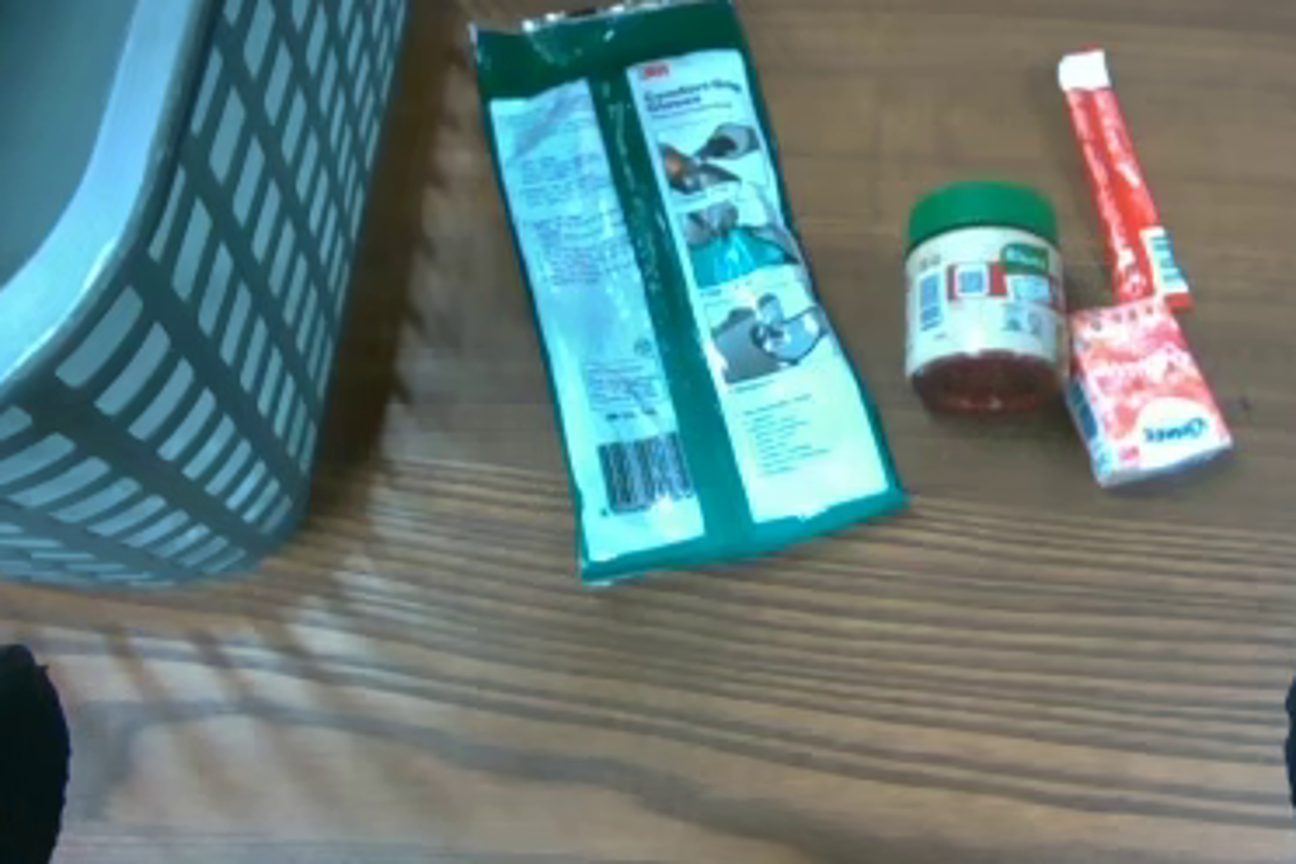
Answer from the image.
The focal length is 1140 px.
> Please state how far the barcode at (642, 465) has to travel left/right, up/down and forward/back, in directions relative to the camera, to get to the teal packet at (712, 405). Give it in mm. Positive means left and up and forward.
-29, +24, +13
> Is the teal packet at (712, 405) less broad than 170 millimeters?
yes
